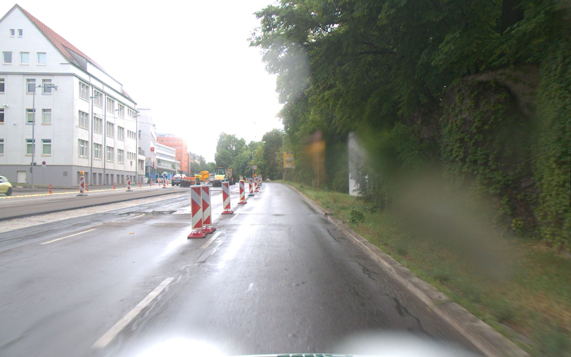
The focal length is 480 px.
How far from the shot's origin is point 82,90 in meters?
65.7

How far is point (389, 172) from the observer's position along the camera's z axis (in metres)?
16.3

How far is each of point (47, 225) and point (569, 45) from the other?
1435 centimetres

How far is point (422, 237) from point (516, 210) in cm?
278

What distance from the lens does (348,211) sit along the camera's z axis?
58.2 ft

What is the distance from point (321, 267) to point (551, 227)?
4.73 m

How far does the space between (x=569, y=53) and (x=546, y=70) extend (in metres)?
0.93

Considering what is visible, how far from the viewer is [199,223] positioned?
12.3m

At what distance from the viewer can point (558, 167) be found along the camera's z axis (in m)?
8.99

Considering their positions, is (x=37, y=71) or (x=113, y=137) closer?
(x=37, y=71)

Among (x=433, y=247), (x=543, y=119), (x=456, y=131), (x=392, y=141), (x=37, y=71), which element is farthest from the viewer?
(x=37, y=71)

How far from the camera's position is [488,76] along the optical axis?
39.1 ft

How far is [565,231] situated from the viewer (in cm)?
906

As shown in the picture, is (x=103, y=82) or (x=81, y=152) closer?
(x=81, y=152)

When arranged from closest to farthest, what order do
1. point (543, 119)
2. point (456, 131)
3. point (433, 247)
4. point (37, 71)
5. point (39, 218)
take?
point (433, 247), point (543, 119), point (456, 131), point (39, 218), point (37, 71)

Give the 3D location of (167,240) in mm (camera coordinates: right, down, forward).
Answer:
(-2907, 1472, 11420)

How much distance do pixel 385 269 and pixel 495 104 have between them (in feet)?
20.2

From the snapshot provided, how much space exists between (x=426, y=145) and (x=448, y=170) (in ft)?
7.19

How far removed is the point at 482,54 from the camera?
1092cm

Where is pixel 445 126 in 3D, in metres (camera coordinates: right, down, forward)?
(4.54, -1.37, 14.07)

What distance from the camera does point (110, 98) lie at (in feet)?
256

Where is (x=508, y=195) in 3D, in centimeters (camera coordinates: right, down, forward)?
(531, 46, 1167)

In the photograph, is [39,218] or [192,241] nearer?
[192,241]
